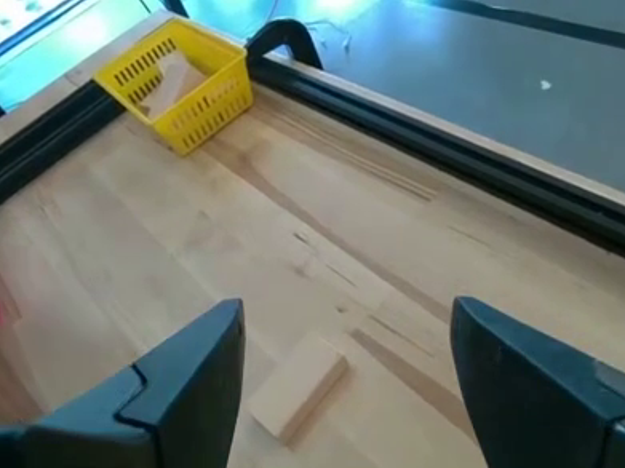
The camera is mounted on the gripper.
Input: Is the tan block seen at x=298, y=395 less than 0.5 inches wide?
Output: no
Input: Considering only horizontal position, should the yellow bin seen at x=179, y=83 be moved right or left to be centred in the frame?
Output: right
Input: Relative to the tan block seen at x=298, y=395, is the yellow bin seen at x=179, y=83 closer to or farther from the camera?
Output: farther
Input: In the wrist camera image, does the tan block seen at x=298, y=395 need to be moved right or left to be at the yellow bin seen at x=179, y=83?
Output: left
Input: To get to the yellow bin seen at x=179, y=83, does the tan block seen at x=298, y=395 need to travel up or down in the frame?
Output: up
